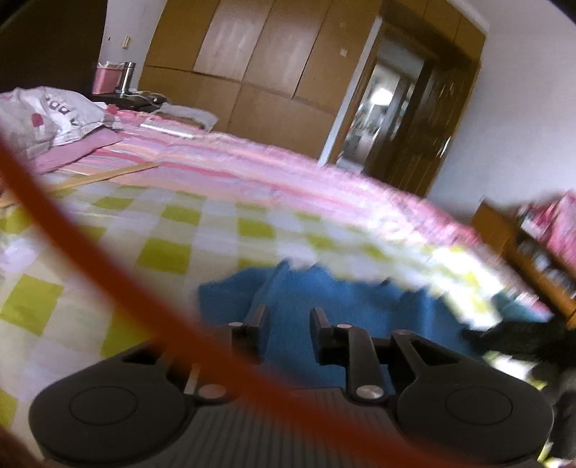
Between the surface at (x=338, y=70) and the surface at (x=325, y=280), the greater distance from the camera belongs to the surface at (x=338, y=70).
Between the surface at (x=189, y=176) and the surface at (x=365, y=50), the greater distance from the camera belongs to the surface at (x=365, y=50).
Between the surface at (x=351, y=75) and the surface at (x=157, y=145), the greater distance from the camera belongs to the surface at (x=351, y=75).
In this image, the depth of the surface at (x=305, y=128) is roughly 2.10 metres.
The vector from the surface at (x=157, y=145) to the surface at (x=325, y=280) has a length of 0.66 metres.
